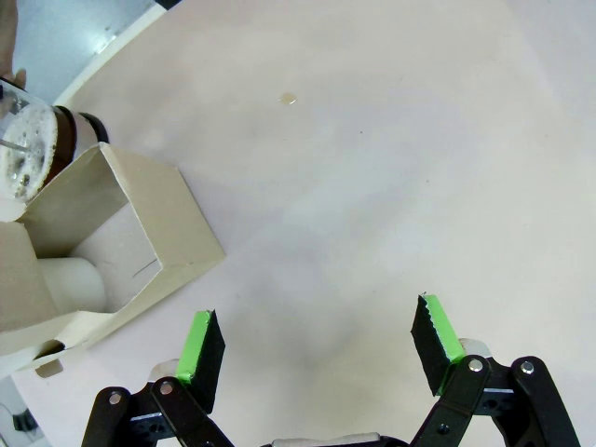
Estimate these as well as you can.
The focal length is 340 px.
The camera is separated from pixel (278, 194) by 25 centimetres.
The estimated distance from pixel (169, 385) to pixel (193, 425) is 2 centimetres.
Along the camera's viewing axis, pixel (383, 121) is 24 centimetres out.
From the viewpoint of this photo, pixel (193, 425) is 7 centimetres away.
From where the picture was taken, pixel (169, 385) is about 9 centimetres away.
